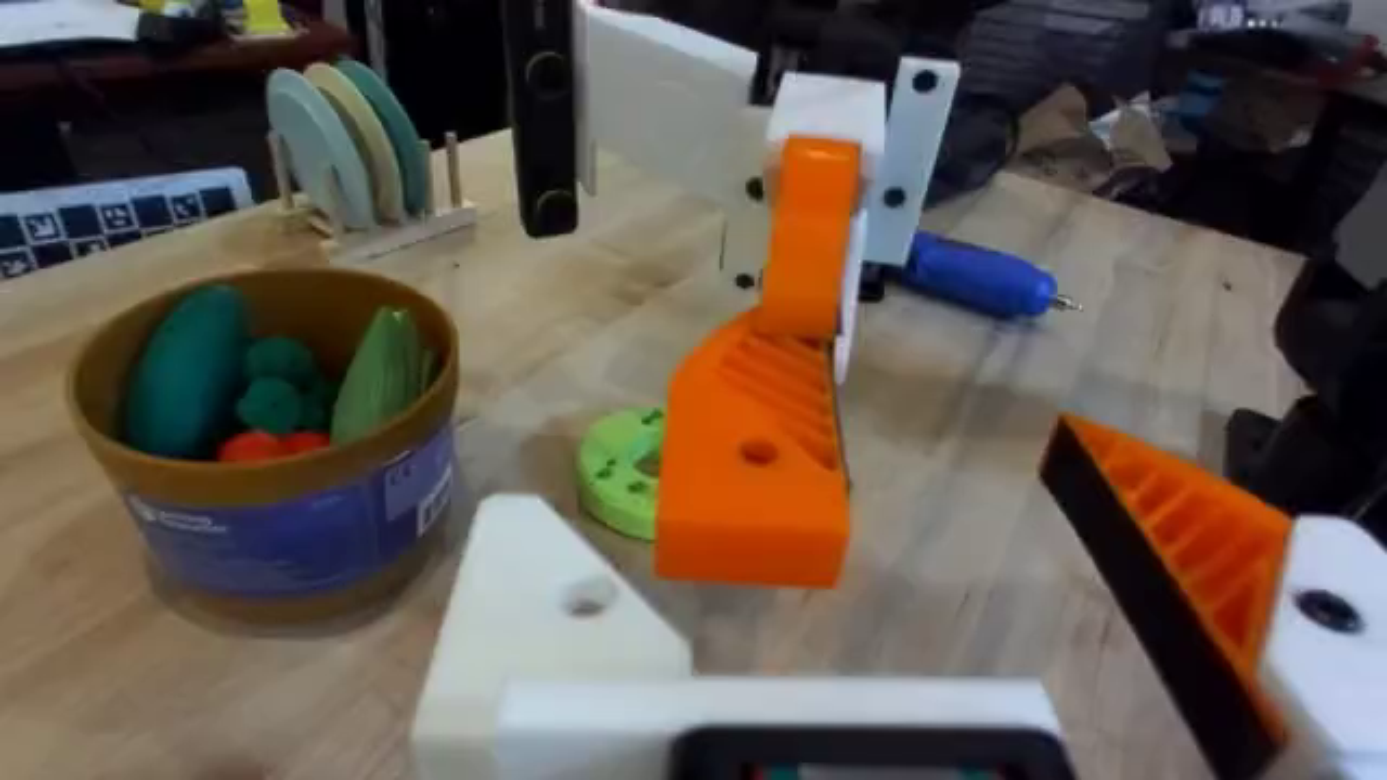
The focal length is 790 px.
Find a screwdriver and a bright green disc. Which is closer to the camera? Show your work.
Screwdriver: at (976, 276), depth ~ 59.8 cm
Bright green disc: at (618, 469), depth ~ 39.1 cm
Compare the depths: 39.1 < 59.8
Closer to the camera: bright green disc
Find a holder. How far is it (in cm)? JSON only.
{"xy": [408, 232], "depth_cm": 58.9}
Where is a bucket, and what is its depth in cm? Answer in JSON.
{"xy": [282, 521], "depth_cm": 26.8}
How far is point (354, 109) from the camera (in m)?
0.527
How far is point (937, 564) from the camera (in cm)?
39.1
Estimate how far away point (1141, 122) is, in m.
1.444
